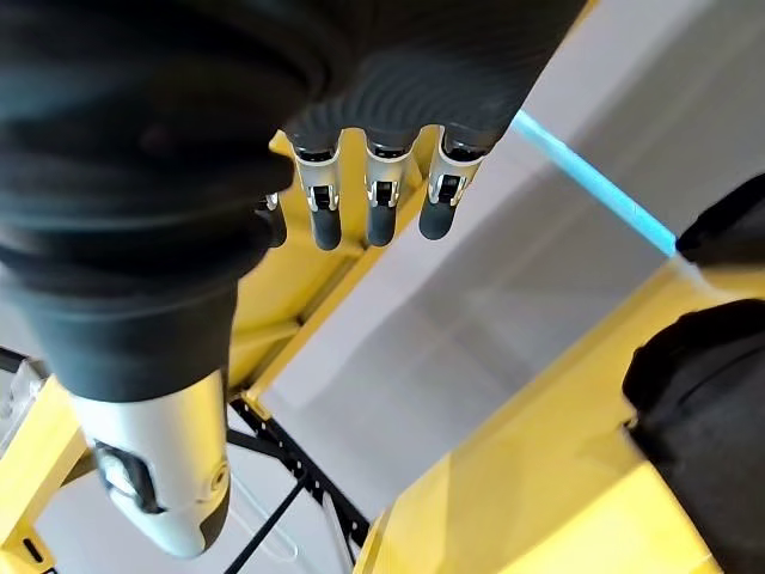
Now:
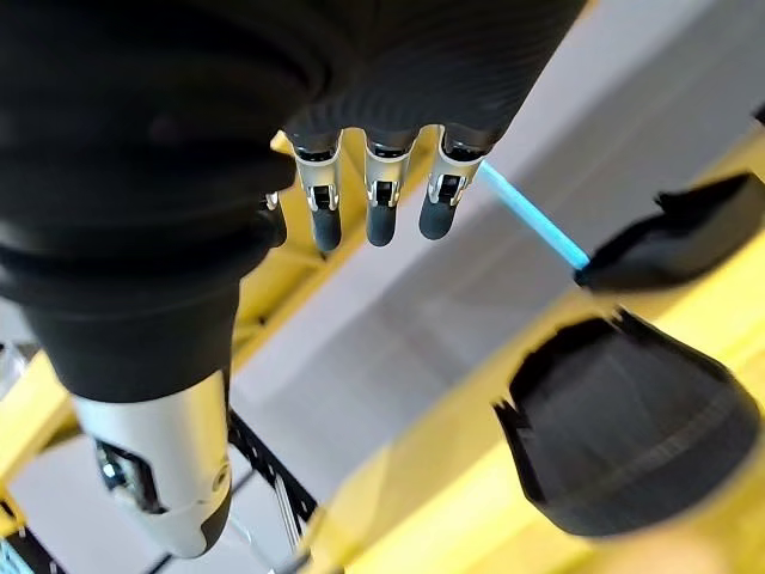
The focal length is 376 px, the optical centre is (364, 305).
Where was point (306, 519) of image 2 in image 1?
[360, 543]
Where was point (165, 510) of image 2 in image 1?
on the gripper
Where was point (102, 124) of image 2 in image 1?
on the gripper
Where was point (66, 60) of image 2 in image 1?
on the gripper
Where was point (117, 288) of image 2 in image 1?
on the gripper
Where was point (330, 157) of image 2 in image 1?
on the gripper
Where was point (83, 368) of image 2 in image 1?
on the gripper
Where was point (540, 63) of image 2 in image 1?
on the gripper
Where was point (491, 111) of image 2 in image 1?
on the gripper
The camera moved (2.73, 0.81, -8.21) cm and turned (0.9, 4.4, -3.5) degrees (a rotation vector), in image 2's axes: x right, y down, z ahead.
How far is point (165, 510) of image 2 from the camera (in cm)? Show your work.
Match in image 1: it moves with the camera, so can't triangulate
Depth by eye ≈ 8.7 cm
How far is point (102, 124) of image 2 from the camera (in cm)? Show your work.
Match in image 1: it moves with the camera, so can't triangulate
Depth by eye ≈ 4.5 cm
